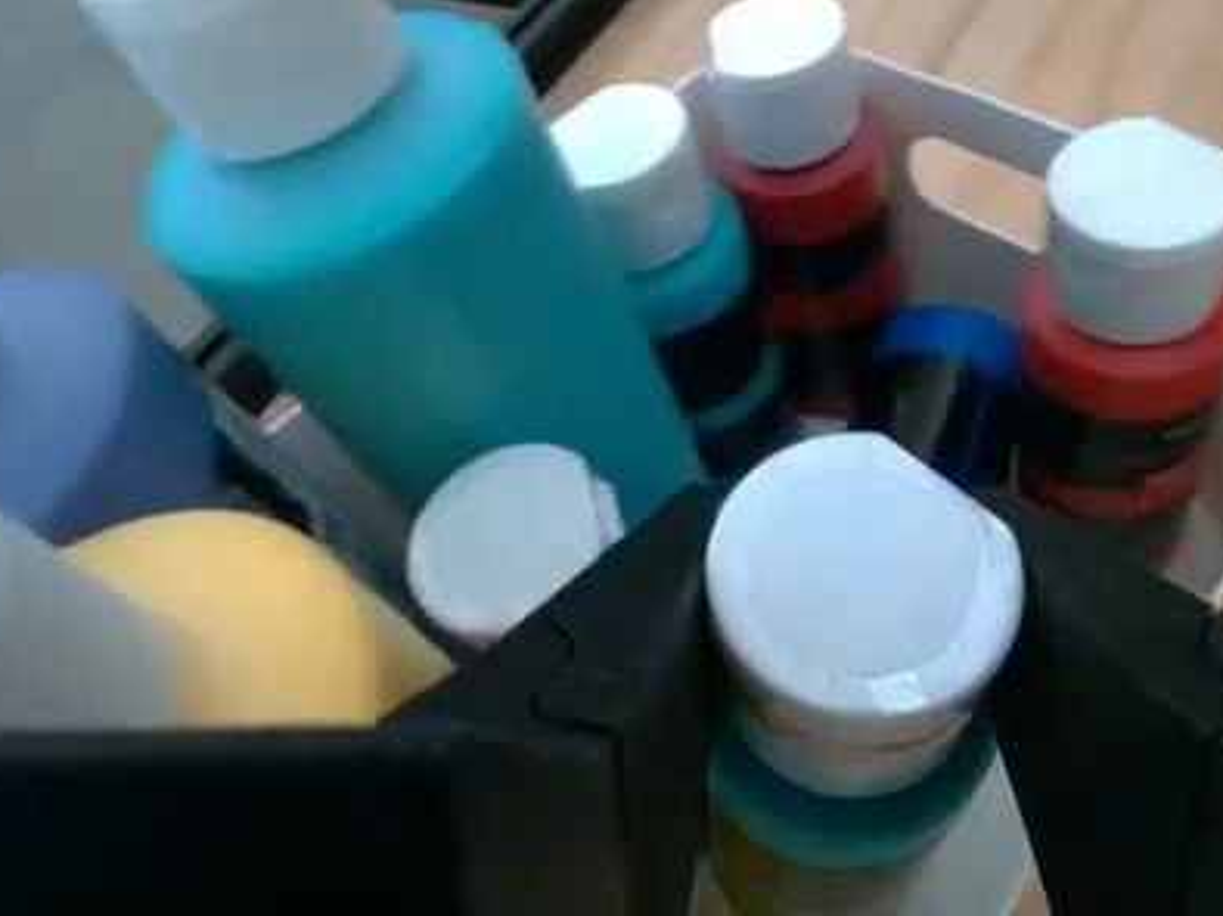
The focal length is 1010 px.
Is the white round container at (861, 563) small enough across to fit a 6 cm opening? Yes.
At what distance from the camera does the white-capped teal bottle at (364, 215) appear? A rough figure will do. Looks like 11 cm.
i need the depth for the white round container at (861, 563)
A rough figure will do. I'd estimate 8 cm.
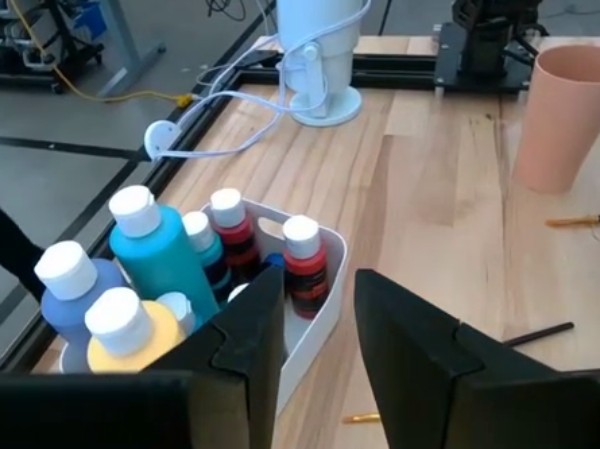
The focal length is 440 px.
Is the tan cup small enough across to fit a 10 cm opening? Yes.
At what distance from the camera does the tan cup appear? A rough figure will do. Looks like 41 cm.
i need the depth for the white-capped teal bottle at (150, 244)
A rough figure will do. I'd estimate 28 cm.
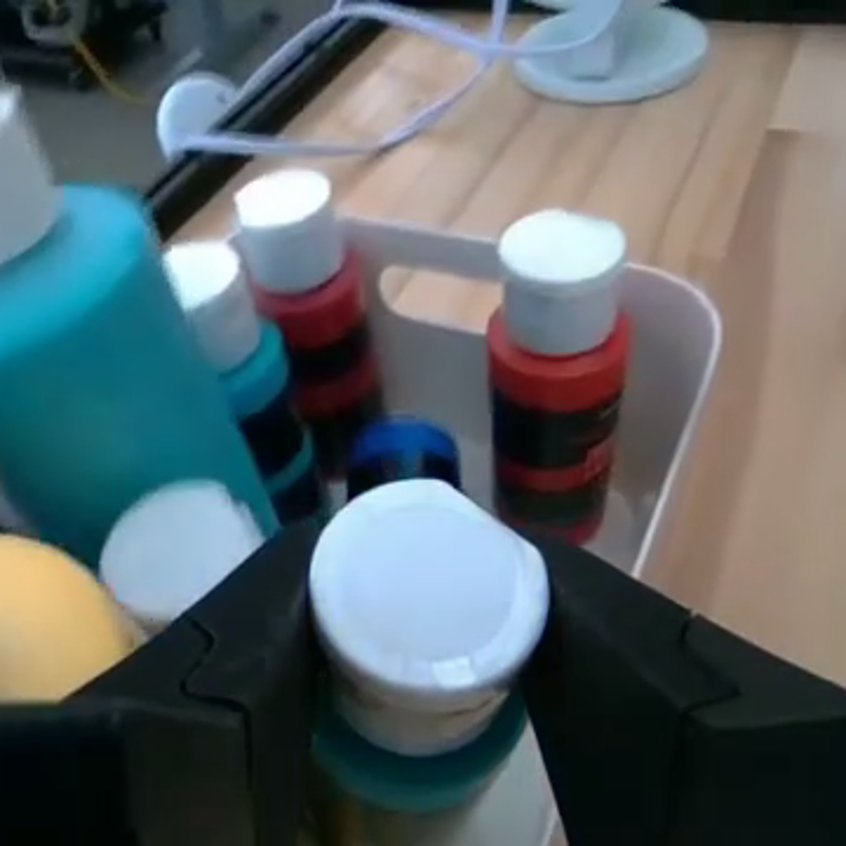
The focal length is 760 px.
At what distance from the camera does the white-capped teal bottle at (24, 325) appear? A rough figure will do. Looks like 11 cm.
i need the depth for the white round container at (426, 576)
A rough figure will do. I'd estimate 9 cm.
